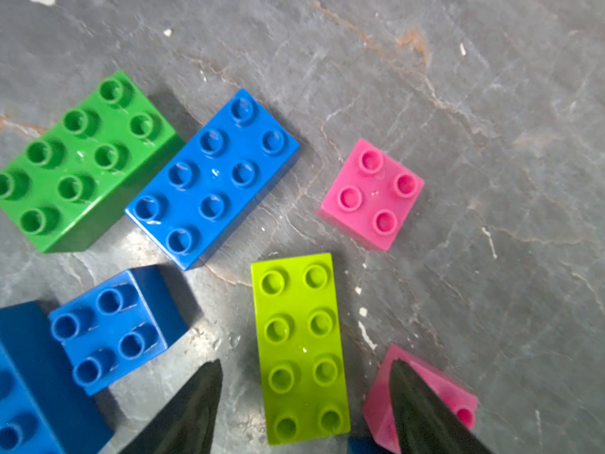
The side offset from the fingertips to the pink square brick at pixel (x=373, y=194) works out to 0.025 m right.
To line the gripper up with the lime oblong studded brick at pixel (x=294, y=291), it needs to move 0.006 m left.
The axial distance from the jaws to the lime oblong studded brick at pixel (x=294, y=291) is 0.015 m.
Projected onto the approach axis, the distance from the fingertips to the pink square brick at pixel (x=373, y=194) comes to 0.034 m.
